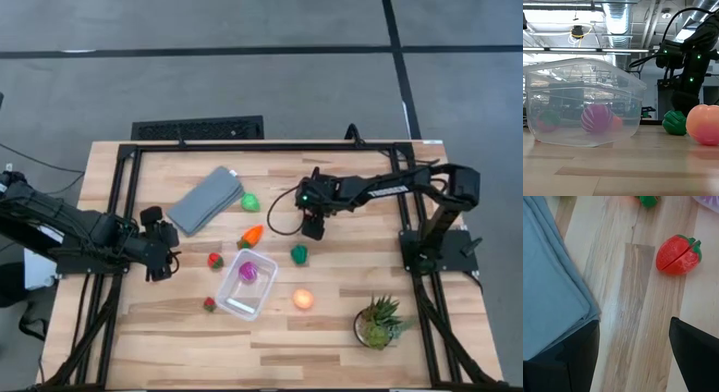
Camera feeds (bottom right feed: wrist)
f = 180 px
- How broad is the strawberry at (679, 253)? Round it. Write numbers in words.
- two inches
